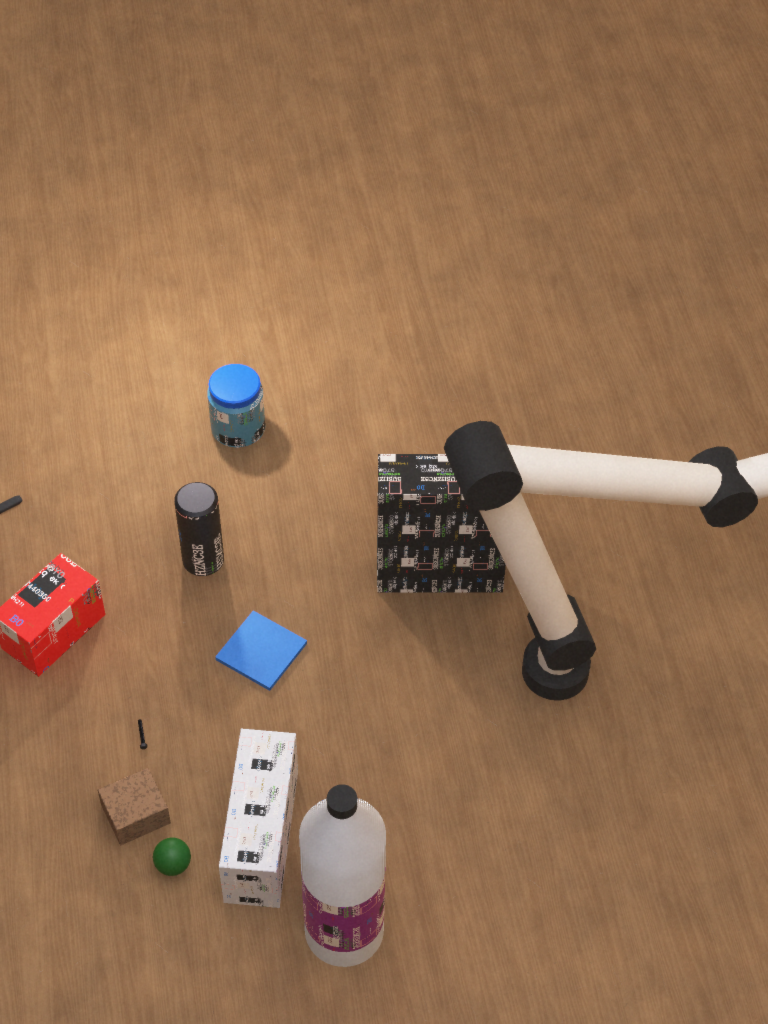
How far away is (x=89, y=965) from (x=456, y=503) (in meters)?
0.667

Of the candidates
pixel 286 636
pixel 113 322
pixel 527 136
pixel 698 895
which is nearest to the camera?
pixel 698 895

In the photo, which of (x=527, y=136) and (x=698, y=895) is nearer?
(x=698, y=895)

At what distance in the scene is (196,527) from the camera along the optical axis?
226.4 cm

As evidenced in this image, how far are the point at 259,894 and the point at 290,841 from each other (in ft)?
0.301

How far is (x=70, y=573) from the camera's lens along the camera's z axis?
226.0cm

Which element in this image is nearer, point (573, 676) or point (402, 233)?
point (573, 676)

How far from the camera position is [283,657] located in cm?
227.4

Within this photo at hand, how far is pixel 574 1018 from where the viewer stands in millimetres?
2015

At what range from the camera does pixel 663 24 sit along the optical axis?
2.997 metres

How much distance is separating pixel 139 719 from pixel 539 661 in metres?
0.483

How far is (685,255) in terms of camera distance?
269.3 cm

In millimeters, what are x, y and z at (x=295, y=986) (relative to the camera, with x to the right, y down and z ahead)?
(-96, 517, 2034)

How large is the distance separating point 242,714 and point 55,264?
0.798 meters

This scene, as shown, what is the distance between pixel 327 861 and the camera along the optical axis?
1.856 m

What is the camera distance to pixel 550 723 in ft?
7.322

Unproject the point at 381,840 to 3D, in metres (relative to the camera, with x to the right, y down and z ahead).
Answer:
(-0.003, 0.330, 1.876)
